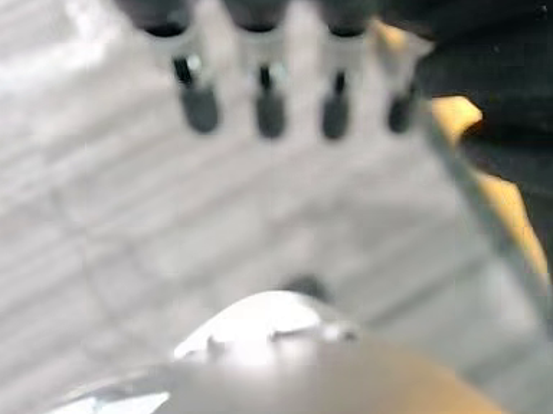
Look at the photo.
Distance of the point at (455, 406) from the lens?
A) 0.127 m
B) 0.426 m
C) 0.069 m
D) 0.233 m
A)
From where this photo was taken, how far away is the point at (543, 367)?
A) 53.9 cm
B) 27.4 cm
A)
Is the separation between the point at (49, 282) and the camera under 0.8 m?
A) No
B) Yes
B)
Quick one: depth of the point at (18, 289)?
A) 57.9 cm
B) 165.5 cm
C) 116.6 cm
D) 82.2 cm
A)
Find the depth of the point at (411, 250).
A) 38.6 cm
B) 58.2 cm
B)
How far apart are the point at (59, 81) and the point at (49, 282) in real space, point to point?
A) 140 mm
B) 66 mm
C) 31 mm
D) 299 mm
D)
